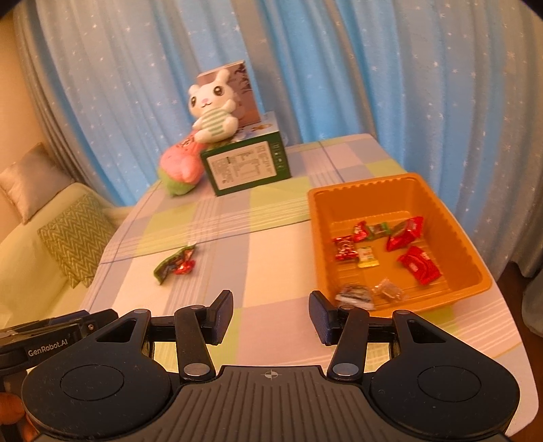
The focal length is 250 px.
Query: Is the spot at pixel [104, 308] more remote from the camera than the spot at pixel [188, 51]? Reply YES or NO.
Result: NO
Query: Between the spot at pixel [104, 308] and the spot at pixel [259, 57], how far is it (centimeters)?
Result: 80.8
Query: Work out how far the spot at pixel [259, 57] is from the camera's viewpoint. I need it in centimeters.
Result: 65.8
Query: From the camera, how far is the spot at pixel [133, 56] (centimeters)?
Result: 73.3
Query: Between the spot at pixel [436, 235] and the spot at pixel [339, 199], which is nearer the lens?
Result: spot at pixel [436, 235]
Query: what's the real distance the spot at pixel [339, 199] to the spot at pixel [436, 235]
I need it in centimeters.
Result: 18.6
Query: how far between the spot at pixel [188, 51] and the spot at pixel [133, 56]
I need it in centimeters.
Result: 25.0
Query: Find out if the spot at pixel [262, 230] is farther than 20 cm from the camera
Reply YES or NO.
Result: YES
